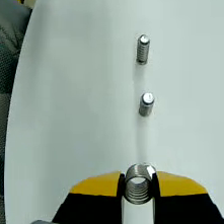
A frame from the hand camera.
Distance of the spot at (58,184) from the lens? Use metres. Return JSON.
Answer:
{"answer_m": 0.272}
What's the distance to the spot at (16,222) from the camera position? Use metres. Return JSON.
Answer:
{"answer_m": 0.260}
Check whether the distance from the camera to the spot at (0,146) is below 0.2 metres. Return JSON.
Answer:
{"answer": false}
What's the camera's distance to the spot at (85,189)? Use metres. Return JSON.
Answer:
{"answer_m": 0.094}
